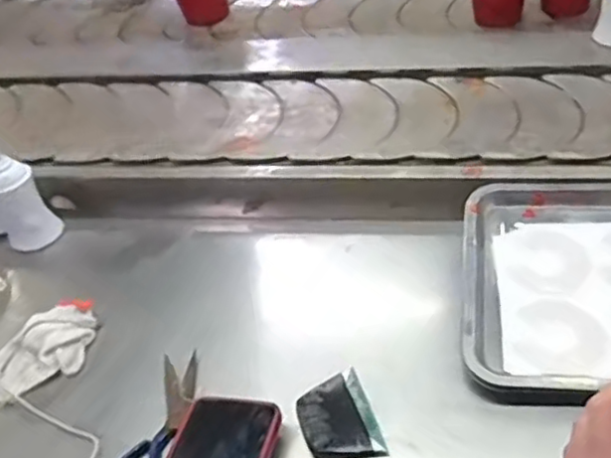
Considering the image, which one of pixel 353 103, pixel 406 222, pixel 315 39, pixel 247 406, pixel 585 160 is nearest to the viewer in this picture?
pixel 247 406

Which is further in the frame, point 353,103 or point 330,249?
point 353,103

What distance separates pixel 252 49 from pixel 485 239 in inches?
20.08

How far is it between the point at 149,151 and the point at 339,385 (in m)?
0.44

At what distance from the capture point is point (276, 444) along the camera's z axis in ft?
1.85

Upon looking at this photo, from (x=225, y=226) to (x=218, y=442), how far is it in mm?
361

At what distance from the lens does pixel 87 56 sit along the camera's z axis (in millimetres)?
1115

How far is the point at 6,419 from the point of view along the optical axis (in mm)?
646

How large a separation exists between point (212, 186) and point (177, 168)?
47 mm

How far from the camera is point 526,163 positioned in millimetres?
745

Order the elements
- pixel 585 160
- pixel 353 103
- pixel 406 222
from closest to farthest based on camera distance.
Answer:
1. pixel 585 160
2. pixel 406 222
3. pixel 353 103

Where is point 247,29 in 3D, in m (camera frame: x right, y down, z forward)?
(-0.083, -0.311, 1.111)

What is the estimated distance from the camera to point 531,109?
0.82 m

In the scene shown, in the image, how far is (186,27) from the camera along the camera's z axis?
1.14 m

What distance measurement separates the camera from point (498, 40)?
933mm

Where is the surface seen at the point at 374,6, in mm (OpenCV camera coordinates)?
(114, -350, 1090)

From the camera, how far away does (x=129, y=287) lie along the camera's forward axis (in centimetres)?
74.3

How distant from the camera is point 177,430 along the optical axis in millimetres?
586

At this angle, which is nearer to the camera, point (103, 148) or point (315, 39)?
point (103, 148)

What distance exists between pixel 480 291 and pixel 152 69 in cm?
63.8

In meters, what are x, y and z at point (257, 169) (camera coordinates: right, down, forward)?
(-0.050, -0.067, 0.805)

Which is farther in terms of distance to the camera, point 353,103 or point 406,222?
point 353,103

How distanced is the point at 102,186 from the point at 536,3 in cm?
69.4
